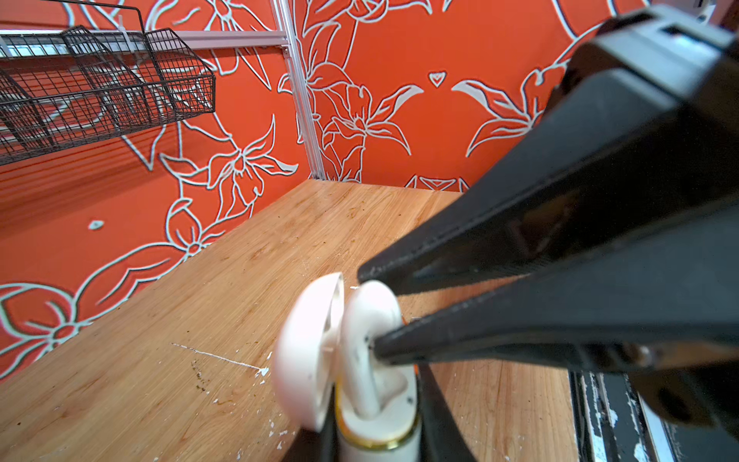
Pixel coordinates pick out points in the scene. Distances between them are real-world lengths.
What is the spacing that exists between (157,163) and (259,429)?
516 mm

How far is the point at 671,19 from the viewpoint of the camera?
6.5cm

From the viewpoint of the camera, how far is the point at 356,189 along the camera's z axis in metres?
0.769

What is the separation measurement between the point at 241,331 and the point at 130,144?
0.400 m

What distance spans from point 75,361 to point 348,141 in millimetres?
747

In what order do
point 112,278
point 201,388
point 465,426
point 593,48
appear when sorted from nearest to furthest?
point 593,48
point 465,426
point 201,388
point 112,278

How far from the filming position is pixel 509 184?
0.064 m

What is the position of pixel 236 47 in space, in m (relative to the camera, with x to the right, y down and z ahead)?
(-0.344, -0.410, 0.644)

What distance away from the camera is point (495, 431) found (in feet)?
0.832

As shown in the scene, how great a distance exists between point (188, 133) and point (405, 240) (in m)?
0.678

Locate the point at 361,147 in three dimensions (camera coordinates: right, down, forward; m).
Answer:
(-0.041, -0.235, 0.852)

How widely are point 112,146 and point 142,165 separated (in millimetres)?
50

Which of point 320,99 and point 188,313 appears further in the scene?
point 320,99

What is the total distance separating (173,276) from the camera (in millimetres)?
527

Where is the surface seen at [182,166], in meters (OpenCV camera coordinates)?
(-0.421, -0.118, 0.568)

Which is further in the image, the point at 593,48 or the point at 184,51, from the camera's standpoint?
the point at 184,51

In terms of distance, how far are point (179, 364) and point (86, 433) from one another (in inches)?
3.83

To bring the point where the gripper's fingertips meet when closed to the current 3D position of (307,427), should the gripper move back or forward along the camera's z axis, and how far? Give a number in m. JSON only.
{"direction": "back", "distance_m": 0.035}

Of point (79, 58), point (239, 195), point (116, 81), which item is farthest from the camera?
point (239, 195)

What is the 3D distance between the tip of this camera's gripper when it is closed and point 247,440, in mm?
278

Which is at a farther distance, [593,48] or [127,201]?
[127,201]

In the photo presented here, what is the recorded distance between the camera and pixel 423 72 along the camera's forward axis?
2.175 ft

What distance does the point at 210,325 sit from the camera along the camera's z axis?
410 millimetres

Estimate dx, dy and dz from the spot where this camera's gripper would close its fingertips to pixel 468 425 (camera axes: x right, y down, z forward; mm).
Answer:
(95, 140, 165)

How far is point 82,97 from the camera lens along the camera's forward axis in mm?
406

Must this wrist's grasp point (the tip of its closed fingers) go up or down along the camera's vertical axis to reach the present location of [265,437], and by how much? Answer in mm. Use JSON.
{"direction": "down", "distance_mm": 161}

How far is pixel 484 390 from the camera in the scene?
28.4 cm
